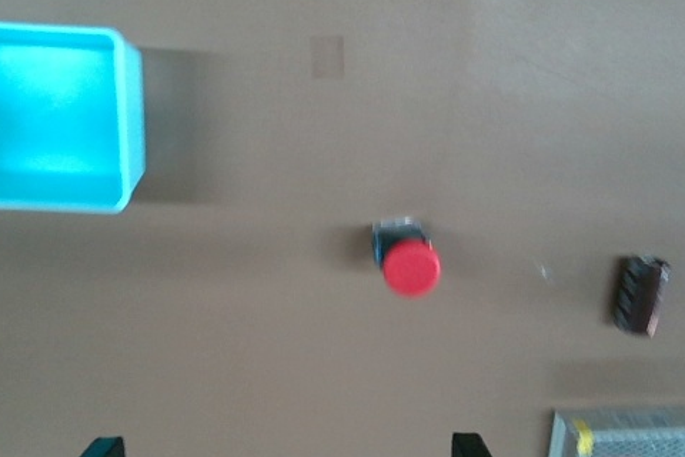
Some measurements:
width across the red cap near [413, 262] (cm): 4
